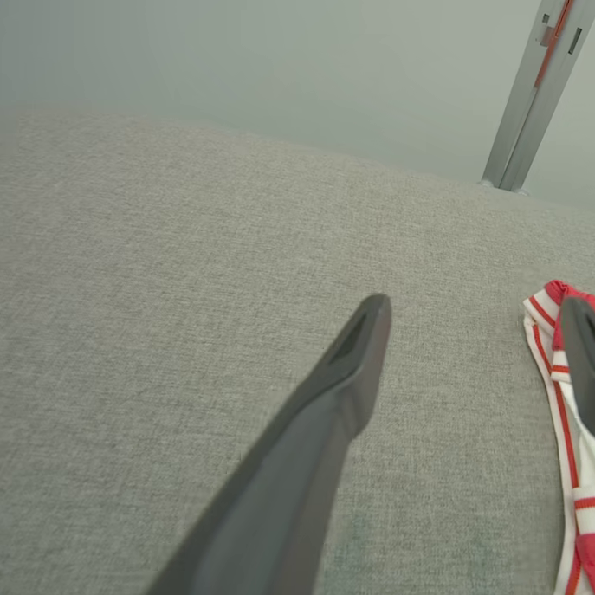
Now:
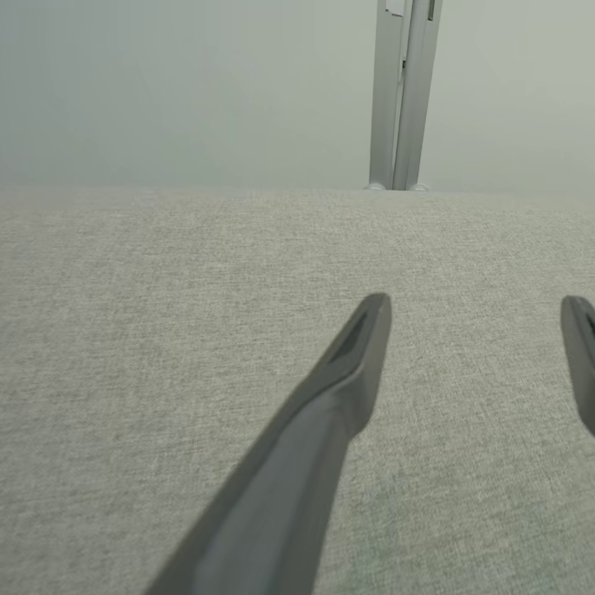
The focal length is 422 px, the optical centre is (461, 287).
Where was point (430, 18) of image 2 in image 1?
[570, 52]
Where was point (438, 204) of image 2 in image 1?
[557, 213]
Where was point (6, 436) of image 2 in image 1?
[311, 299]
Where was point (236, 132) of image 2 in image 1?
[386, 117]
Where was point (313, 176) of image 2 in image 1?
[437, 164]
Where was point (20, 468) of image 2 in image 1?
[323, 317]
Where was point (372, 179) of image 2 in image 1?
[485, 177]
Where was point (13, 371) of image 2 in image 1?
[305, 262]
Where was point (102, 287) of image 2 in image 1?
[345, 223]
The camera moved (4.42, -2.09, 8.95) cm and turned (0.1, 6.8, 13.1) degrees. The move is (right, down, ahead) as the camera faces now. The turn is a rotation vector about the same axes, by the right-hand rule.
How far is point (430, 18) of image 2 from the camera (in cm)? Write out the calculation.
In image 1: (570, 52)
Lens distortion: small
With the camera's turn undone = (570, 52) rotated by (-0.1, -6.8, -13.1) degrees = (464, 44)
Shift in x = 464 - 430 = 34 px
Pixels from centre = 464 - 461 = 3 px
Depth = (focal length · move right - pixels from centre · move ahead) / shift = (422 · 4.42 - 3 · 8.95) / 34 = (1865.24 - 26.85) / 34 = 1838.39 / 34 = 54.1 cm
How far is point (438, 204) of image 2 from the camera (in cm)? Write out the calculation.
In image 1: (557, 213)
Lens distortion: small
With the camera's turn undone = (557, 213) rotated by (-0.1, -6.8, -13.1) degrees = (487, 201)
Shift in x = 487 - 438 = 49 px
Pixels from centre = 487 - 461 = 26 px
Depth = (focal length · move right - pixels from centre · move ahead) / shift = (422 · 4.42 - 26 · 8.95) / 49 = (1865.24 - 232.7) / 49 = 1632.54 / 49 = 33.3 cm
